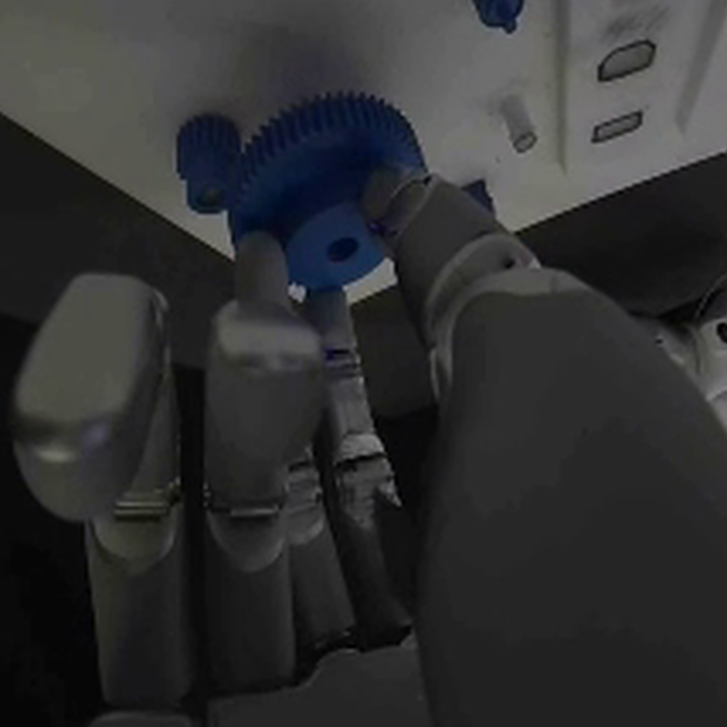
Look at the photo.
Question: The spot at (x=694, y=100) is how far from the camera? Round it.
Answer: 6 inches

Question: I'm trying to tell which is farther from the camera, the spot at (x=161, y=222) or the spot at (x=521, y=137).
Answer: the spot at (x=161, y=222)

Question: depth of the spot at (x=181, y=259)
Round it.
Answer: 8 inches

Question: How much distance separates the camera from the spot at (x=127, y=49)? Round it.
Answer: 4 inches

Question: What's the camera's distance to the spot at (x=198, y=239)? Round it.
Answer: 8 inches

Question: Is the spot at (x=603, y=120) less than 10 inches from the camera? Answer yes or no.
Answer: yes

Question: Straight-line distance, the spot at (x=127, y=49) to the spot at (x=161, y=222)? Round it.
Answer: 3 inches

